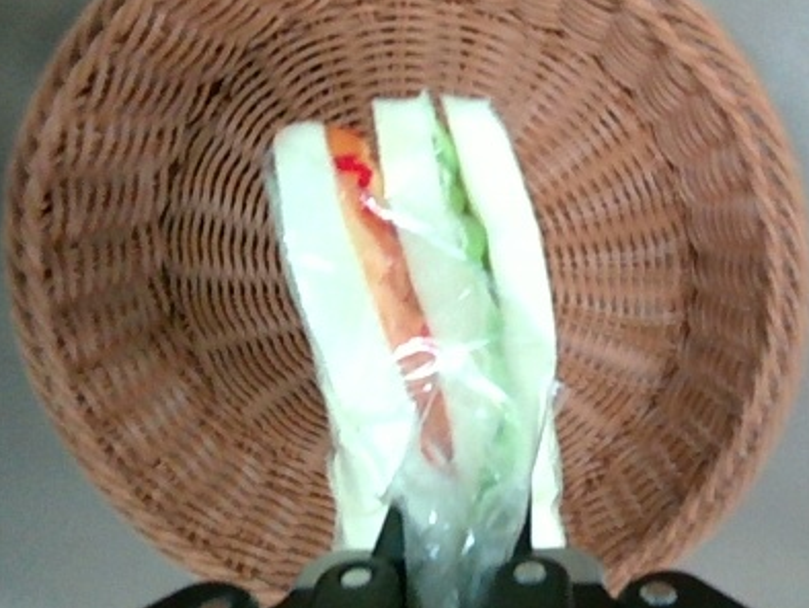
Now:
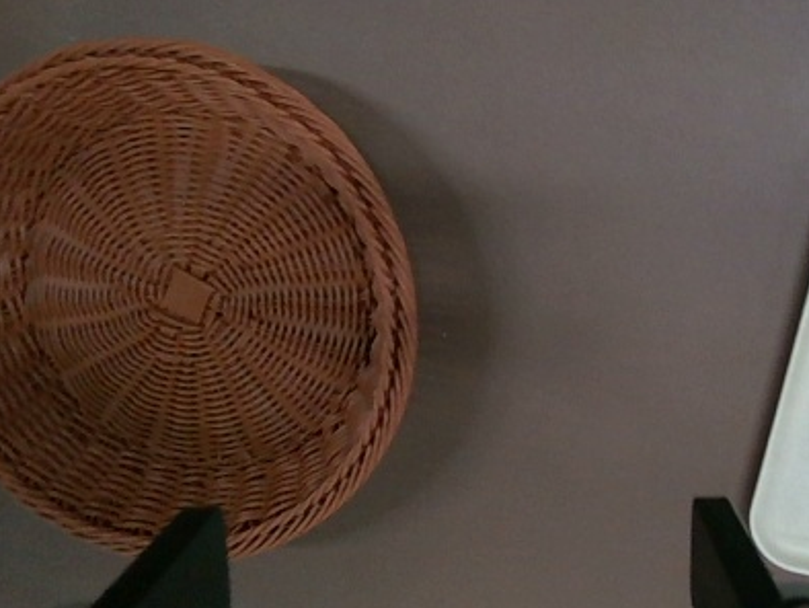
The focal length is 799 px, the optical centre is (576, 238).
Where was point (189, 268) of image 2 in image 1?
hidden
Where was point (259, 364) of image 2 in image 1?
hidden
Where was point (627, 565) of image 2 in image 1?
out of view
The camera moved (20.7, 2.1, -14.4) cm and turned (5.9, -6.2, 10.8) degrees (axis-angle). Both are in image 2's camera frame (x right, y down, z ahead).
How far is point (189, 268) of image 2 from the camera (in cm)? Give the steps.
Match in image 1: hidden, so can't triangulate
Estimated depth ≈ 46.6 cm
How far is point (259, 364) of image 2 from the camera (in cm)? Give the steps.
Match in image 1: hidden, so can't triangulate
Estimated depth ≈ 47.2 cm
